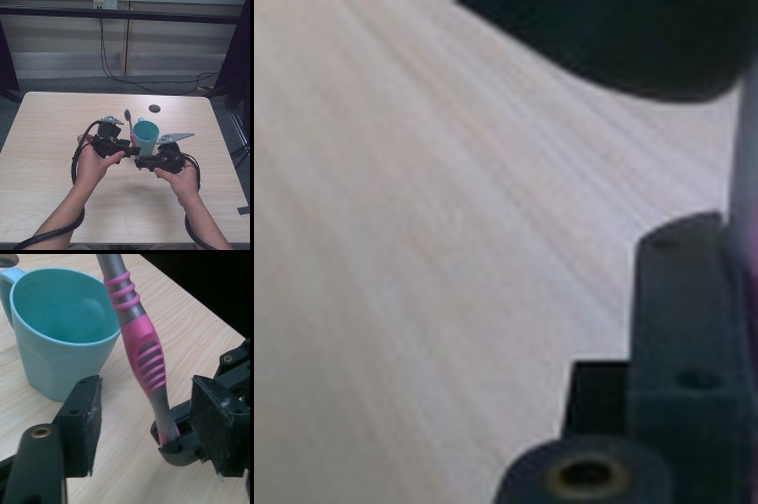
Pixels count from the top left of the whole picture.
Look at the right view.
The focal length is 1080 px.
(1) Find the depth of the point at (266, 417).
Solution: 26.2 centimetres
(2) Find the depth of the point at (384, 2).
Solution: 34.4 centimetres
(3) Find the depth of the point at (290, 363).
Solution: 26.9 centimetres
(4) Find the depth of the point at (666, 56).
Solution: 7.4 centimetres
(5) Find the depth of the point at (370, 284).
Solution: 27.4 centimetres
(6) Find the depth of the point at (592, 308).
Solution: 24.1 centimetres
